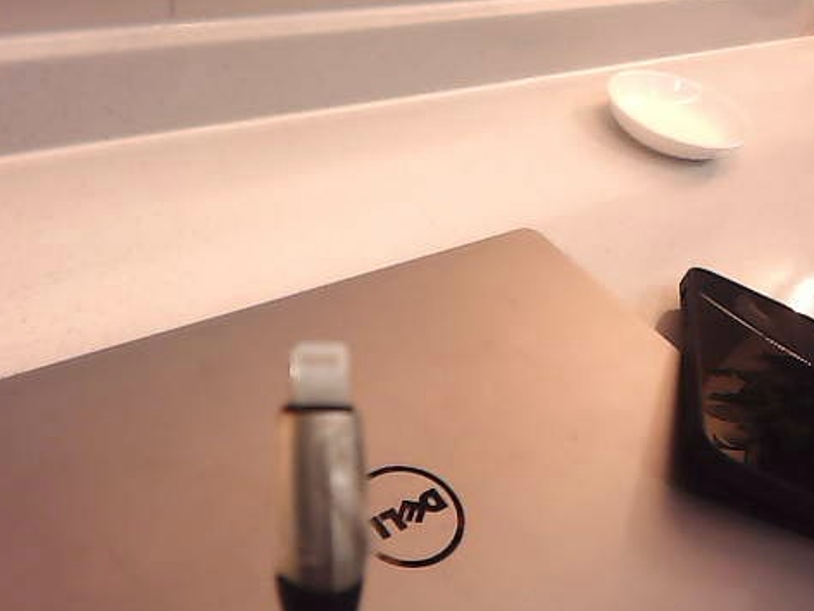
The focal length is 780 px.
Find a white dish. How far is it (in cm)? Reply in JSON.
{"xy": [675, 113], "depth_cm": 56.6}
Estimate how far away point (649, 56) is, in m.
0.634
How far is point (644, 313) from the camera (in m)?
0.401
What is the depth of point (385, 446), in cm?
28.1
